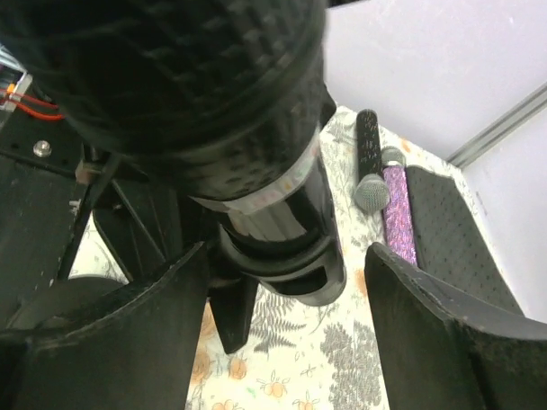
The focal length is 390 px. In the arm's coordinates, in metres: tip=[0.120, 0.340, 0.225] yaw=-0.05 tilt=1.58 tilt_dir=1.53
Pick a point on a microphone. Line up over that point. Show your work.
Microphone: pixel (372, 194)
Where the gripper would land: (285, 250)
Gap right in the image ≈ 0.259 m
Gap up in the image ≈ 0.292 m
Image right, in the arm's axes = (cos(yaw), sin(yaw)) = (cos(-0.05), sin(-0.05)) = (0.999, -0.050)
Image up, in the arm's axes = (-sin(yaw), cos(yaw)) = (0.050, 0.999)
Move = gap right × image right + gap up × image up = 0.259 × (0.999, -0.050) + 0.292 × (0.050, 0.999) = (0.273, 0.279) m
Target = tip + move = (0.120, 0.340) + (0.273, 0.279) = (0.393, 0.619) m
Length of the move = √(0.273² + 0.279²) = 0.390 m
Lined up before moving (within 0.02 m)? 0.390 ≥ 0.02, so no
